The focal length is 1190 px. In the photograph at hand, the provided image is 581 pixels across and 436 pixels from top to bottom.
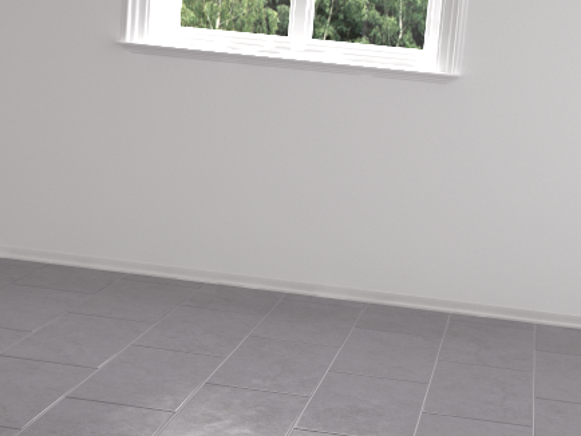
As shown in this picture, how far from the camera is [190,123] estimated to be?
4.37 m

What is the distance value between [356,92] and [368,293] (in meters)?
0.73

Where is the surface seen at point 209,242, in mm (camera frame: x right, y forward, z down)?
(-298, 4427, 91)

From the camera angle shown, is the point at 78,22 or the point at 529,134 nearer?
the point at 529,134

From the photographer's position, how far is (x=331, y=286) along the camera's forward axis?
14.3 feet

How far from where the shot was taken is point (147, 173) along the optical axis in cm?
443

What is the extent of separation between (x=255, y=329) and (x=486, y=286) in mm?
905

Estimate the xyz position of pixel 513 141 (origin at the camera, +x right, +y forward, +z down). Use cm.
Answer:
(78, 414, -27)

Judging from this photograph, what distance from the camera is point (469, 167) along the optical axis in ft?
13.7

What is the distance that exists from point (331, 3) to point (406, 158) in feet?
2.18

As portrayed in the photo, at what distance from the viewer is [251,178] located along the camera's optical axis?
435 centimetres

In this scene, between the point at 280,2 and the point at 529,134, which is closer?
the point at 529,134

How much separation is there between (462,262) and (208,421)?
1.51 metres

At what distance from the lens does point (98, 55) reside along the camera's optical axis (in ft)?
14.4

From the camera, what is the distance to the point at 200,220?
442 centimetres

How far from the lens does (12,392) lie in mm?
3142

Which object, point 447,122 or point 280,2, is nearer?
point 447,122

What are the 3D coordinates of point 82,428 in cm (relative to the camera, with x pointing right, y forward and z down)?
(-50, 293, 51)

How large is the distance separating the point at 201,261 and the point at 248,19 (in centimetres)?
93

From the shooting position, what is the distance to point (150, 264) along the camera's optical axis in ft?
14.7

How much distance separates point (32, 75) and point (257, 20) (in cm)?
86
